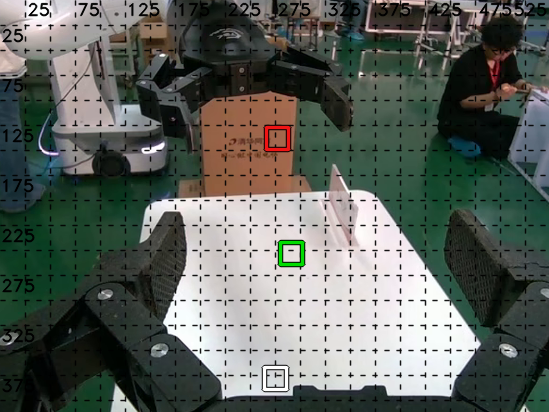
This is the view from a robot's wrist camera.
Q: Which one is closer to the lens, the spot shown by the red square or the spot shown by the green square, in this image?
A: The spot shown by the green square
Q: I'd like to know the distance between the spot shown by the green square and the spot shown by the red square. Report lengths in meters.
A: 1.06 meters
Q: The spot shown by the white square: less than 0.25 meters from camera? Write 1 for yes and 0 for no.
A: 0
